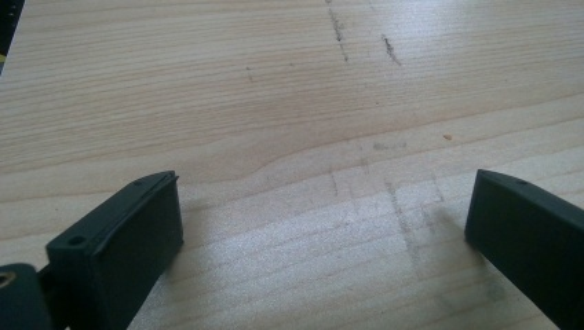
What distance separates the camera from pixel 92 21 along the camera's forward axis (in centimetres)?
14.5

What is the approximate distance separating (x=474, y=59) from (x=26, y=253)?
18.6cm

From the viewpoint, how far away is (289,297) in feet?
0.291

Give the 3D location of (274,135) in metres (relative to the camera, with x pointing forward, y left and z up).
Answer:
(0.115, 0.007, 0.011)

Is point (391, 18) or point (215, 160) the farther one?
point (391, 18)

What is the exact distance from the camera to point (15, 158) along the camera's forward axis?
11.1 cm

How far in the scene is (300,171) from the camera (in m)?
0.108

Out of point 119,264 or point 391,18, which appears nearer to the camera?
point 119,264

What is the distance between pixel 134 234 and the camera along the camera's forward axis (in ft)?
0.210

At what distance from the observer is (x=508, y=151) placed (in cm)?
11.1

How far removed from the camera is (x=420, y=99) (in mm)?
122

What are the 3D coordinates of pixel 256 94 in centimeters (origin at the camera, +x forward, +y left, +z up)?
(12.4, 1.5, 2.9)

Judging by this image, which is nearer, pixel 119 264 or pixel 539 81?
pixel 119 264

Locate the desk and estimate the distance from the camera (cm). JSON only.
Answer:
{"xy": [276, 88], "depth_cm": 12.5}

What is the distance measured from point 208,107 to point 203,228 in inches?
1.96

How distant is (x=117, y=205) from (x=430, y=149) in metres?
0.102

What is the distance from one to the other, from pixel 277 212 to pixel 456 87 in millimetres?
92

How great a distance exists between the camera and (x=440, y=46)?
13.6 cm
